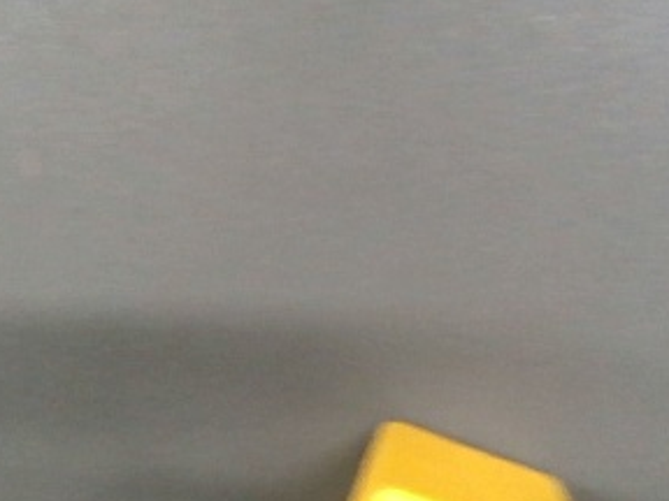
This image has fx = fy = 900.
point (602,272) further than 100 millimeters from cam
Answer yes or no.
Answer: Yes
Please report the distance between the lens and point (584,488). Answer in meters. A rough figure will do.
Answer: About 0.24 meters from the camera.
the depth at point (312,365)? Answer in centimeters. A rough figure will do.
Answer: 24 centimeters from the camera.
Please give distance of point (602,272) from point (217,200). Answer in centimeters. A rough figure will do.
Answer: Best guess: 10 centimeters.
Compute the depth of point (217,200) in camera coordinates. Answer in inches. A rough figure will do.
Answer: Estimated at 9 inches.
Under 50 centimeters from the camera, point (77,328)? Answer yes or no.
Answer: Yes
